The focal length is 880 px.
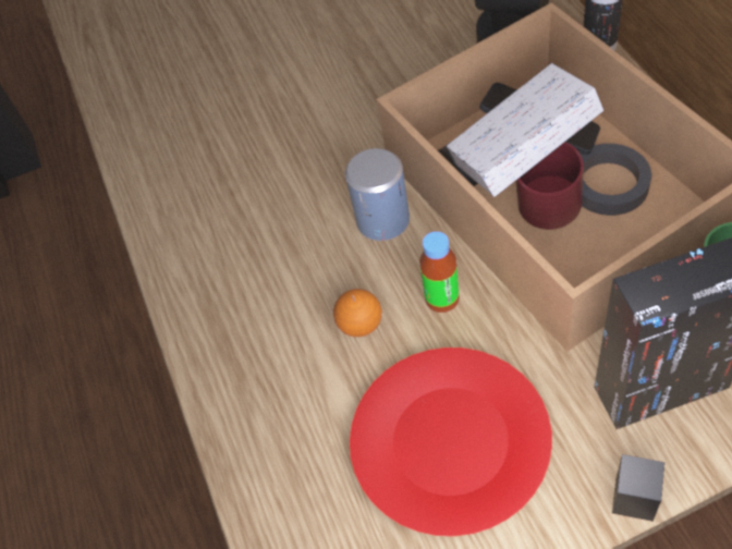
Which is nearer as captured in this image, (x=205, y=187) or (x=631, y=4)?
(x=205, y=187)

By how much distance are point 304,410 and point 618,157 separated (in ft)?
1.797

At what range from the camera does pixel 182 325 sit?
115.2 centimetres

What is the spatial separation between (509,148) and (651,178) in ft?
0.822

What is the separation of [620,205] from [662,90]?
156 mm

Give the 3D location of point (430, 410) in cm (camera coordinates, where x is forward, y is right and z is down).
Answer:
(103.0, 7.6, 16.0)

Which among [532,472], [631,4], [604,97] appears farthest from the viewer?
[631,4]

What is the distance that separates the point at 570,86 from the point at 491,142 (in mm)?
119

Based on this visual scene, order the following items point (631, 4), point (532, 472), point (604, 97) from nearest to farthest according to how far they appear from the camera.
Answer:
point (532, 472), point (604, 97), point (631, 4)

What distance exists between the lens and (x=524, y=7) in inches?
49.56

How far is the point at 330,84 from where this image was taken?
1.371 meters

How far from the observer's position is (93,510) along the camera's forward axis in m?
1.736

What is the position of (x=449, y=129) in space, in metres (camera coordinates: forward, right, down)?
(1.281, 0.122, -0.214)

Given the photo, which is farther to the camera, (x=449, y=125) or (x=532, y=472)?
(x=449, y=125)

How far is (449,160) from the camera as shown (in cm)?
117.1

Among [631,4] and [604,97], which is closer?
[604,97]

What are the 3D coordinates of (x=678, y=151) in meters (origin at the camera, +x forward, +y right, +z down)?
(1.141, 0.413, -0.163)

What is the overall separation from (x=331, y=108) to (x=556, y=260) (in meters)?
0.438

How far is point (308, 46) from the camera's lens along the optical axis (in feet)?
4.686

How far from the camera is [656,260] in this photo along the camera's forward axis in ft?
3.335

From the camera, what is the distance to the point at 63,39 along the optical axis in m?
1.517

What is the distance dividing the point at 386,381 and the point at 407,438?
0.075m

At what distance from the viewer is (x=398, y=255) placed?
3.833 feet
